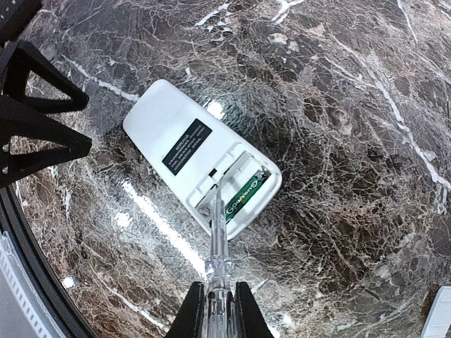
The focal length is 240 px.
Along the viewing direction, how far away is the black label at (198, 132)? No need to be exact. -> 0.15 metres
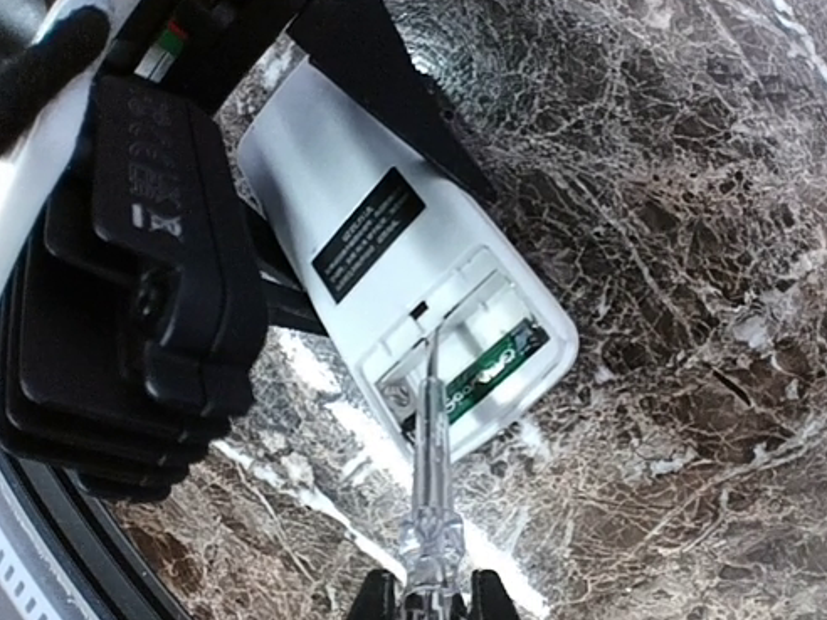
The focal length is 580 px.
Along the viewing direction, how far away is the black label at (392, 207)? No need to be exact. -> 0.15 metres
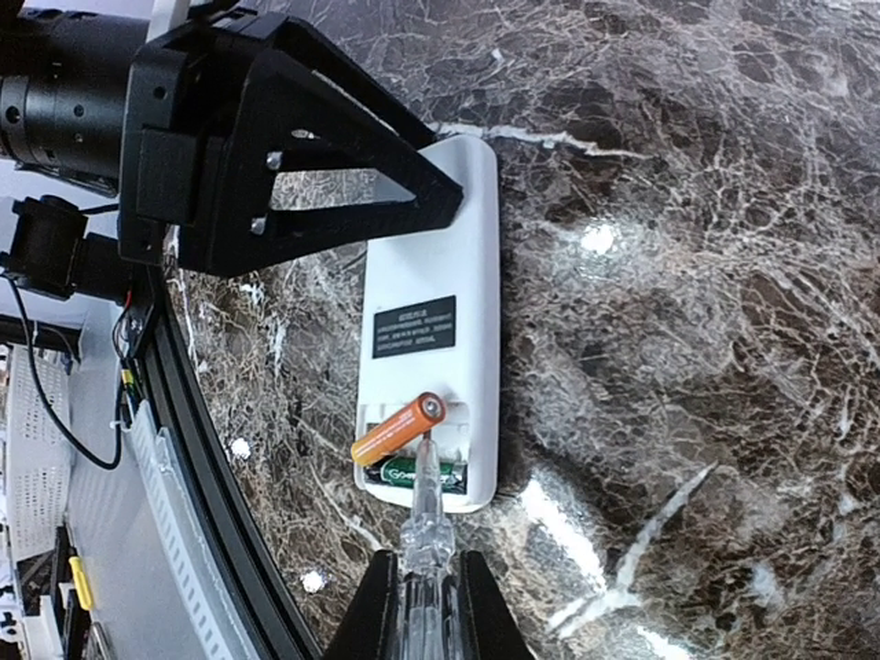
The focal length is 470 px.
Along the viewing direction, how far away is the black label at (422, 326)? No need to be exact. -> 0.16 metres
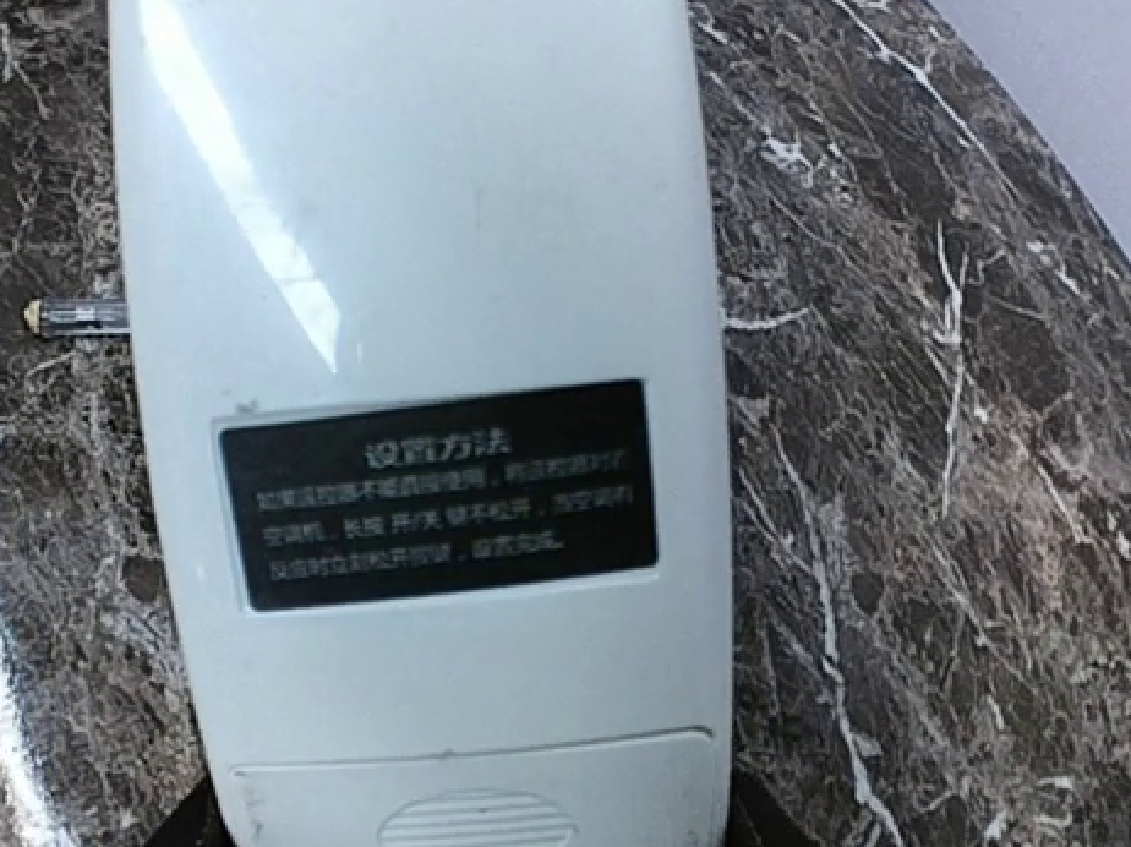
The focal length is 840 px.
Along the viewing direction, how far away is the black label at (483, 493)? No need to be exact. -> 0.07 metres
